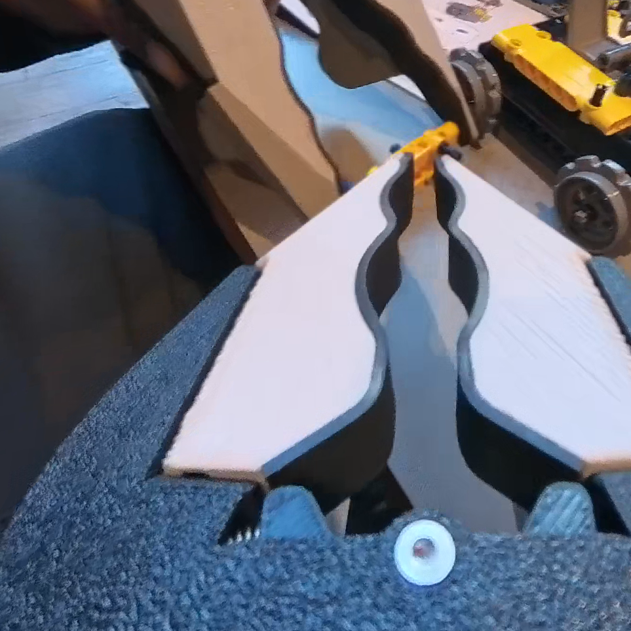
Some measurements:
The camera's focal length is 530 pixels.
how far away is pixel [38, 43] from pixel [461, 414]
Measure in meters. 0.244m.
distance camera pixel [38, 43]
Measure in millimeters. 234mm.
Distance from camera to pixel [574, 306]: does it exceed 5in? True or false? False.
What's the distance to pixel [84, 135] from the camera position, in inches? 13.8in.
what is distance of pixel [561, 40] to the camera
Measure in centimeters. 21.5cm.
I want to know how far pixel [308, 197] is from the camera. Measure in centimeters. 16.7cm.
